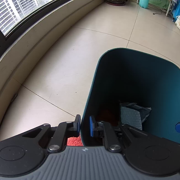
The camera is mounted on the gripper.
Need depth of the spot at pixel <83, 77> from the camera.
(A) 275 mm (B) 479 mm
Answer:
B
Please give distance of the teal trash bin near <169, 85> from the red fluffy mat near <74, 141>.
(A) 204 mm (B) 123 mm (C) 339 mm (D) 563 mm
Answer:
C
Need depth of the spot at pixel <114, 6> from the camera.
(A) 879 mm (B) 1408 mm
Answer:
A
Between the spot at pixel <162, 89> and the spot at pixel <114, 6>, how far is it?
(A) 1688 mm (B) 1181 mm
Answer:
B
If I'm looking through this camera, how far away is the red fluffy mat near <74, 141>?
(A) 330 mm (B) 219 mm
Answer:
A
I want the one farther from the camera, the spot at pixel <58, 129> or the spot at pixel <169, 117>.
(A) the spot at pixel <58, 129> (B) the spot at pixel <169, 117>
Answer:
B
